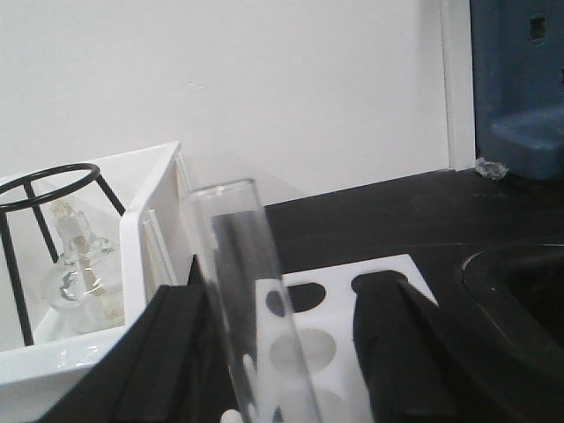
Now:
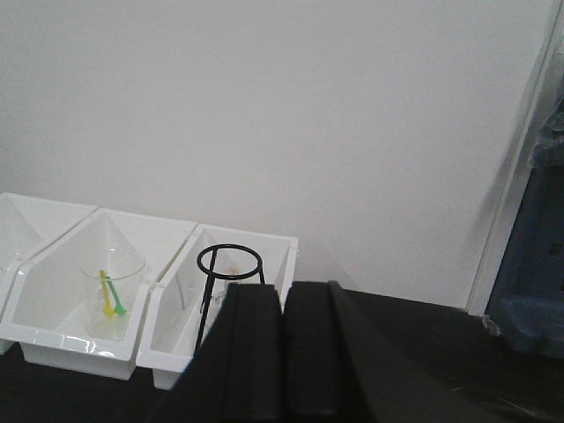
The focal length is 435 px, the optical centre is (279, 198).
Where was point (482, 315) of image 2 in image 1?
[474, 163]
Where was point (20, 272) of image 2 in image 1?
out of view
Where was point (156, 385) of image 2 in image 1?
out of view
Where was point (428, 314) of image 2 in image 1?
[403, 188]
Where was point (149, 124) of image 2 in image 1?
out of view
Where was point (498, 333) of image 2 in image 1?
[503, 172]
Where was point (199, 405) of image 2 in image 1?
on the gripper
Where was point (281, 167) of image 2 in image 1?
[123, 54]
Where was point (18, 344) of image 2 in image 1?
out of view
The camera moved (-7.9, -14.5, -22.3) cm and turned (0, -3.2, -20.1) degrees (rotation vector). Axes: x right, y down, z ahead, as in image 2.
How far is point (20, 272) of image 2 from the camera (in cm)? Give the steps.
Match in image 1: out of view, so can't triangulate
Estimated depth ≈ 51.0 cm
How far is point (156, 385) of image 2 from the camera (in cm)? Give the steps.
Match in image 1: out of view, so can't triangulate
Estimated depth ≈ 51.0 cm
